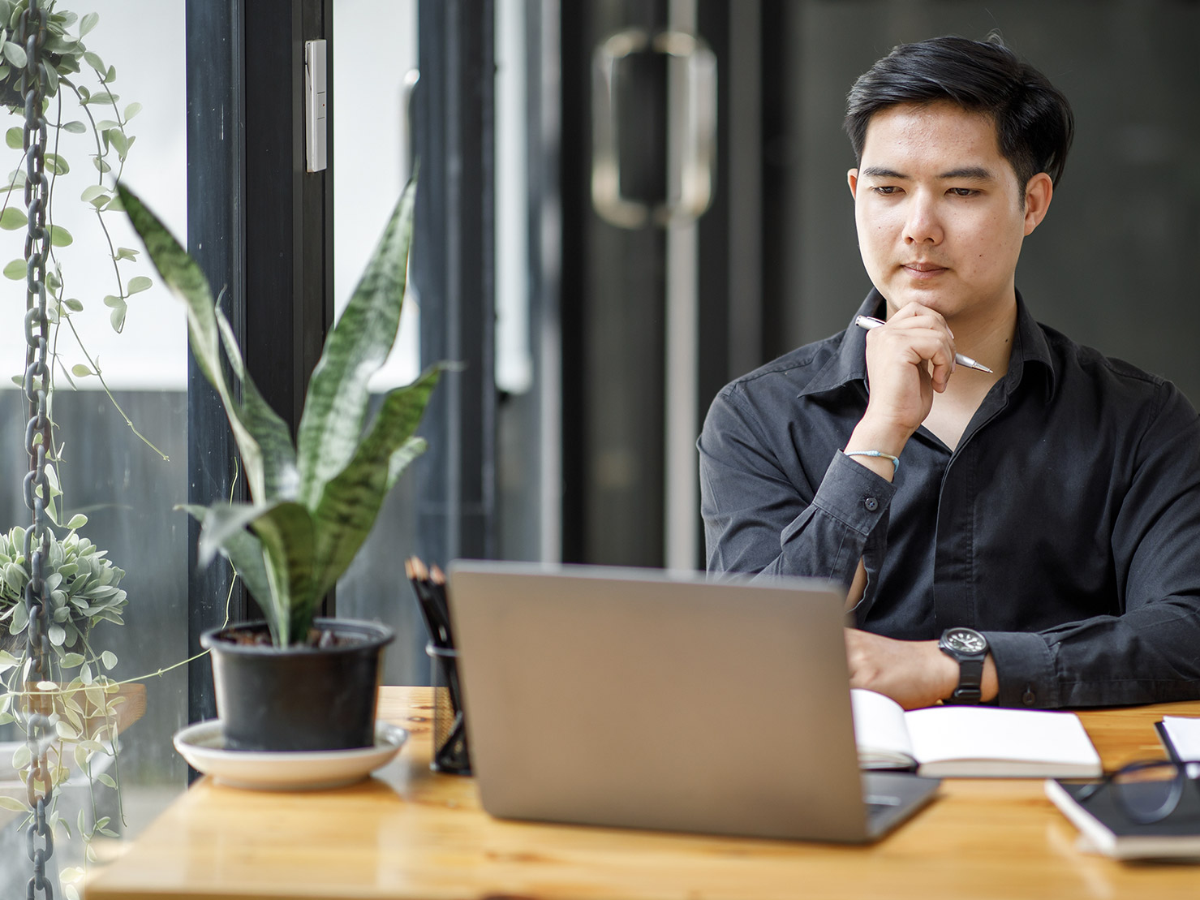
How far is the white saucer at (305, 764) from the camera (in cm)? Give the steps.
Opposite edges: (174, 744), (401, 747)
Actual span ≈ 16.5 cm
Span in the image = sqrt((401 - 174)^2 + (747 - 744)^2) = 227 px
Focal length ≈ 3690 px
Distance = focal length * actual span / span in the image = 3690 * 16.5 / 227 = 268.2 cm
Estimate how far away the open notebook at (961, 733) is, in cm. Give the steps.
Opposite edges: (853, 728), (1098, 755)
Actual span ≈ 18.4 cm
Span in the image = sqrt((1098 - 853)^2 + (755 - 728)^2) = 246 px
Distance = focal length * actual span / span in the image = 3690 * 18.4 / 246 = 276.0 cm
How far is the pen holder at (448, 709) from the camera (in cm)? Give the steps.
Opposite edges: (446, 647), (451, 774)
Actual span ≈ 9.3 cm
Span in the image = sqrt((451 - 446)^2 + (774 - 647)^2) = 127 px
Distance = focal length * actual span / span in the image = 3690 * 9.3 / 127 = 270.2 cm
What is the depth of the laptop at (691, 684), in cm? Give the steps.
Opposite edges: (472, 754), (935, 782)
Actual span ≈ 32.4 cm
Span in the image = sqrt((935 - 472)^2 + (782 - 754)^2) = 464 px
Distance = focal length * actual span / span in the image = 3690 * 32.4 / 464 = 257.7 cm
